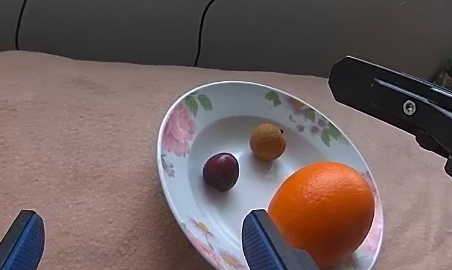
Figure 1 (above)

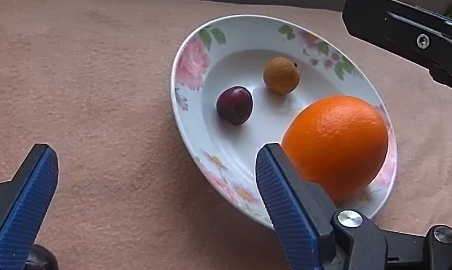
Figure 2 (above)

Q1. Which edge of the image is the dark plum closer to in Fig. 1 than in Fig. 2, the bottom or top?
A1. Bottom

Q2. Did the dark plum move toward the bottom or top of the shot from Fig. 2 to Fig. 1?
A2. Bottom

